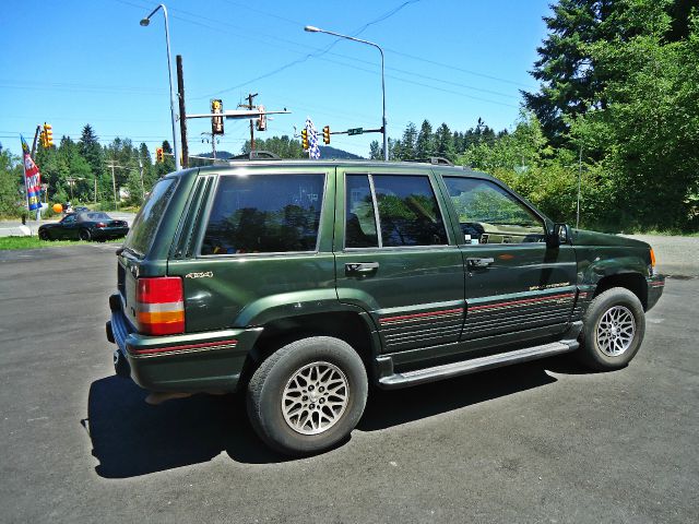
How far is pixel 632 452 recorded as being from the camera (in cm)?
316

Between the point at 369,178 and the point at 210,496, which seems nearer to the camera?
the point at 210,496

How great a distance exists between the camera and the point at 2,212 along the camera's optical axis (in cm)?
5766

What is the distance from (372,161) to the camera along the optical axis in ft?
12.5

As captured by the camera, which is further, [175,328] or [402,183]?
[402,183]

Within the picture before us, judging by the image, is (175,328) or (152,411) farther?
(152,411)

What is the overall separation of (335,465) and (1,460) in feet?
7.12

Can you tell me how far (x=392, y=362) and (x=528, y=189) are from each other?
2369 centimetres

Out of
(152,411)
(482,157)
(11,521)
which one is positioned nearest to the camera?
(11,521)

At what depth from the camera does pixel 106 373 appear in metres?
4.91

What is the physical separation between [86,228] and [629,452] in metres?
24.4

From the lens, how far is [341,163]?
355 cm

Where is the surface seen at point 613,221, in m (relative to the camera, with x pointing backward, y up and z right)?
(-21.47, 1.77, 11.40)

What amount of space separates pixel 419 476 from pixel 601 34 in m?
37.2

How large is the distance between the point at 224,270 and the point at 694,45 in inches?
840

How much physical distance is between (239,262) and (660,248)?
15461mm

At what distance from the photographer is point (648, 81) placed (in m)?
18.9

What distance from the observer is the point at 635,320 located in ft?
15.5

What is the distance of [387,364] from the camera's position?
347 cm

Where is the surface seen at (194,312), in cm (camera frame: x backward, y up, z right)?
(-292, -30, -91)

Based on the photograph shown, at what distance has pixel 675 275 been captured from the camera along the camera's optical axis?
10.4 m

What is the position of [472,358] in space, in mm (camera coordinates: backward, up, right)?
(-3930, -765, 972)

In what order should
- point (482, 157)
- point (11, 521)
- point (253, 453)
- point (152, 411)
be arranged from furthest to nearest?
point (482, 157) → point (152, 411) → point (253, 453) → point (11, 521)
